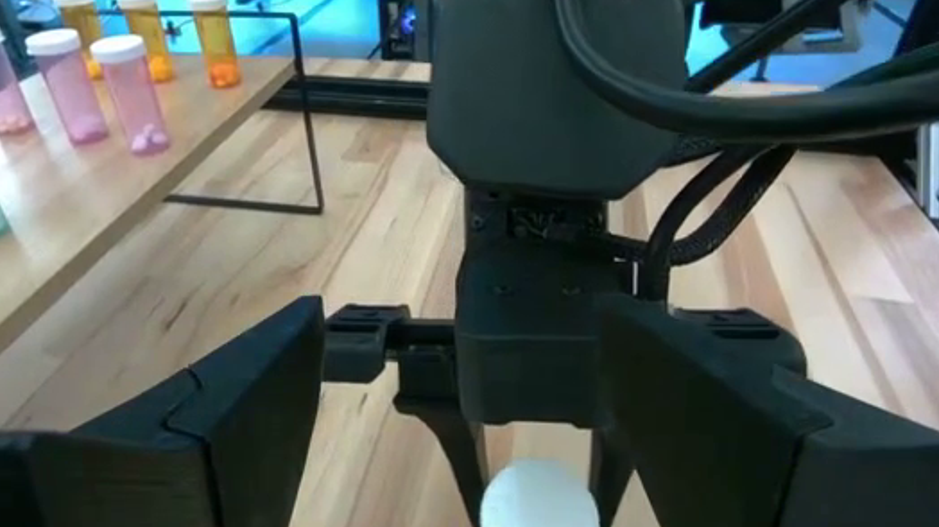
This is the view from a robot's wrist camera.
Quick one, camera's view: which side of the bottle at (52, 45) is farther from the gripper, left or right? Return JSON.
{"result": "left"}
If the bottle at (52, 45) switched sides relative to the gripper, would it end up on the camera's right? Return JSON.
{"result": "yes"}
